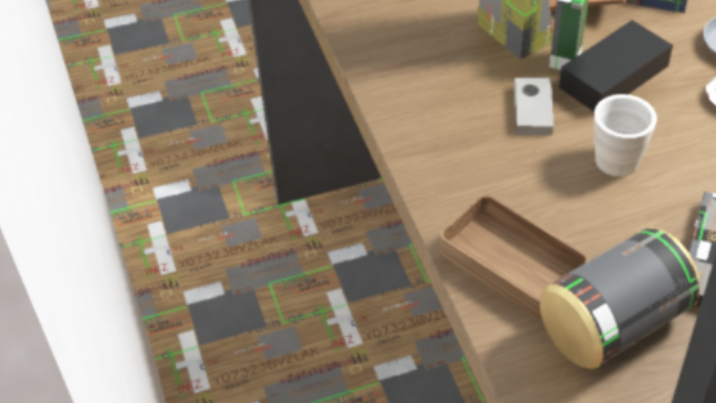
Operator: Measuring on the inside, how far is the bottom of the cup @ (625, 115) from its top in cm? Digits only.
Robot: 5
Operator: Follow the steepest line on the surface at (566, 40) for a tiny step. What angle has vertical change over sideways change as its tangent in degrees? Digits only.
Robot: 90
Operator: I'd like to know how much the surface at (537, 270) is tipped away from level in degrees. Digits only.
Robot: 0
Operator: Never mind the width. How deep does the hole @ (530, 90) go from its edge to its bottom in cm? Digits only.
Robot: 1
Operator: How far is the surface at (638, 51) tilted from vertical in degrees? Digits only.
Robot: 90
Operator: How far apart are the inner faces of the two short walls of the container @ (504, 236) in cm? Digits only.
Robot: 11
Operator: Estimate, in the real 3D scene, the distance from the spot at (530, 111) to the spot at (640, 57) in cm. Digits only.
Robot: 13
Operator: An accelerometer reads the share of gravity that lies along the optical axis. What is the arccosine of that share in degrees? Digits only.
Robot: 42
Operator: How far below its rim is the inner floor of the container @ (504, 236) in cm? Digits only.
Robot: 2
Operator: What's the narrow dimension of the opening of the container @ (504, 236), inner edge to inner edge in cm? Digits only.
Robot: 6
